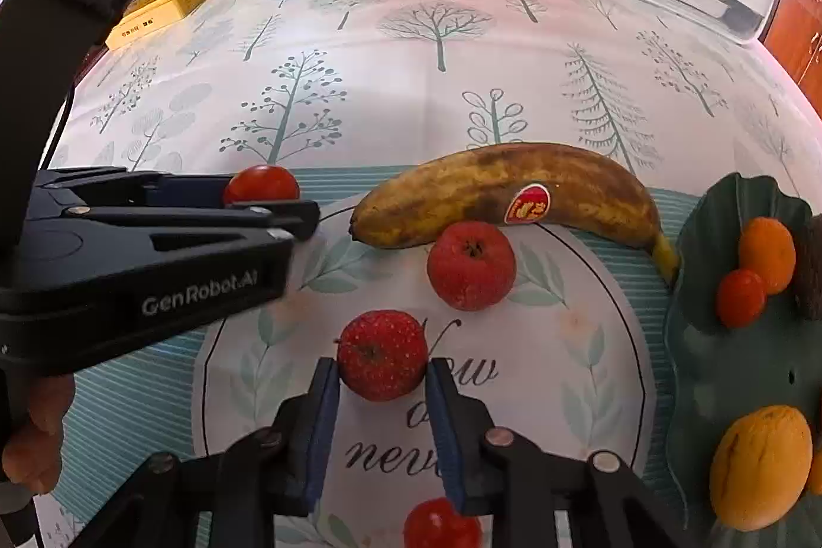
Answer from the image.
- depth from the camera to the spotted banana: 0.136 m
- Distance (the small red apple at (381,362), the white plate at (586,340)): 0.089 m
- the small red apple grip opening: 0.032 m
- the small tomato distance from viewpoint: 0.095 m
